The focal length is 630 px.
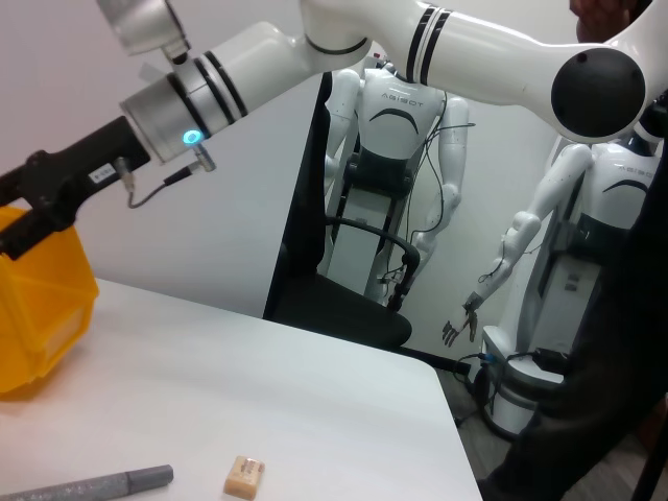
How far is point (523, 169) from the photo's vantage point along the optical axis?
2776 mm

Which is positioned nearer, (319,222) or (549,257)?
(319,222)

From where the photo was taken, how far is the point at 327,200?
8.542 feet

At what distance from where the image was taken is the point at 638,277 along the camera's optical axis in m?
1.300

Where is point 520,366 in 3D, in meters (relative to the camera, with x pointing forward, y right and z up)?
(2.513, 0.760, -0.448)

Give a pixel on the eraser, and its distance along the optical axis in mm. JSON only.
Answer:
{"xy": [243, 476], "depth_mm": 451}

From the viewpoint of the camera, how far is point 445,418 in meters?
0.662

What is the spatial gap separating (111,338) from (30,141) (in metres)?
0.299

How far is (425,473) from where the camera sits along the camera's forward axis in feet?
1.782

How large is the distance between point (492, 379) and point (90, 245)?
2.127 m

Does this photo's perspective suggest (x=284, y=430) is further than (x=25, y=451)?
Yes

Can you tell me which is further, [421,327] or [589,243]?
[421,327]

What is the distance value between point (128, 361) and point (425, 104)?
6.099 ft

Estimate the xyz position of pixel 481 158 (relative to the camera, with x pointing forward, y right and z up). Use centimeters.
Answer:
(275.2, 66.8, 41.0)

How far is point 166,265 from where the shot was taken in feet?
2.776

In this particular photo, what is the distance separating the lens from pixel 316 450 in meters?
0.535

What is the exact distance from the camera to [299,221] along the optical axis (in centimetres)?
201.5

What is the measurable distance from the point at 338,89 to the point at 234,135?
1.576 metres
